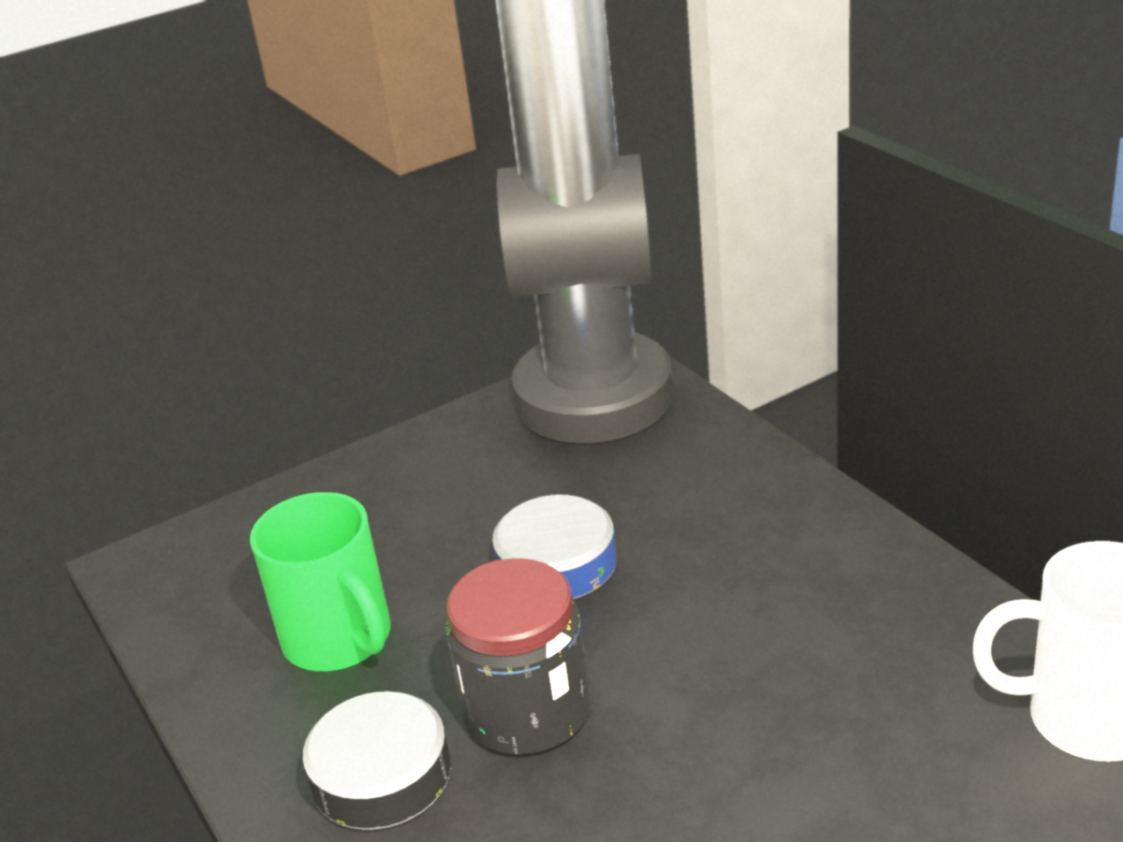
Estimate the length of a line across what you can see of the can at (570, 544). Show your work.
Physical span ≈ 8.6 cm
Edge pixels: (508, 513), (614, 566)
Apparent span = √((614 − 508)² + (566 − 513)²) = 119 px
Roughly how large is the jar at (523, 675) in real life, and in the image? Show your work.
Physical span ≈ 11.7 cm
Edge pixels: (500, 559), (538, 750)
Apparent span = √((538 − 500)² + (750 − 559)²) = 195 px
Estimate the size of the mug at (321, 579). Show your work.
Physical span ≈ 11.9 cm
Edge pixels: (300, 496), (343, 667)
Apparent span = √((343 − 300)² + (667 − 496)²) = 176 px
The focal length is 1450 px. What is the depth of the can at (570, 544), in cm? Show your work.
Distance = focal length × physical span ÷ apparent span = 1450 × 8.6 ÷ 119 = 104.8 cm
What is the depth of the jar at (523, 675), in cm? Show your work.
Distance = focal length × physical span ÷ apparent span = 1450 × 11.7 ÷ 195 = 87.0 cm
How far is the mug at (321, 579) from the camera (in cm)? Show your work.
Distance = focal length × physical span ÷ apparent span = 1450 × 11.9 ÷ 176 = 98.0 cm
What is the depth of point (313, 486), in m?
1.150
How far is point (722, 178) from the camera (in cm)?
237.5
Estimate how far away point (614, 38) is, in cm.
439.3
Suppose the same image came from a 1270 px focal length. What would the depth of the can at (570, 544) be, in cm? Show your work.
Distance = focal length × physical span ÷ apparent span = 1270 × 8.6 ÷ 119 = 91.8 cm
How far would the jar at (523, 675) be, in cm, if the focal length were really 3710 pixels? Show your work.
Distance = focal length × physical span ÷ apparent span = 3710 × 11.7 ÷ 195 = 222.6 cm
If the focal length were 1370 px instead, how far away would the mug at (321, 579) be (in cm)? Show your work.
Distance = focal length × physical span ÷ apparent span = 1370 × 11.9 ÷ 176 = 92.6 cm
